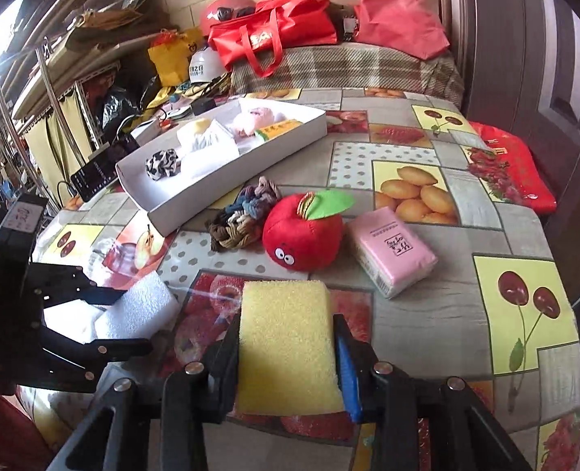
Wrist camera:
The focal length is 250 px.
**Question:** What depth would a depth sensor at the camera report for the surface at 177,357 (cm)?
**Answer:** Roughly 17.1 centimeters

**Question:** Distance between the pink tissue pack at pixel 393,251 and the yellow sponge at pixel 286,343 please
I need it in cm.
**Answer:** Roughly 12.4 centimeters

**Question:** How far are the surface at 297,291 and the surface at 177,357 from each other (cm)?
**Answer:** Roughly 13.3 centimeters

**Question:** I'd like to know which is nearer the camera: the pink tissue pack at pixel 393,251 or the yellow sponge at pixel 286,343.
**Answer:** The yellow sponge

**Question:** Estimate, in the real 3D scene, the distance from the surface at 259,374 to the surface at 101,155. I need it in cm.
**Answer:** Roughly 52.7 centimeters

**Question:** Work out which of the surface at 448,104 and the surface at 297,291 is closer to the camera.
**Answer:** The surface at 297,291

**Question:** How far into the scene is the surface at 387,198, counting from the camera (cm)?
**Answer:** Roughly 26.8 centimeters

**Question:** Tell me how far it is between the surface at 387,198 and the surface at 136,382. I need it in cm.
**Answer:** Roughly 31.3 centimeters

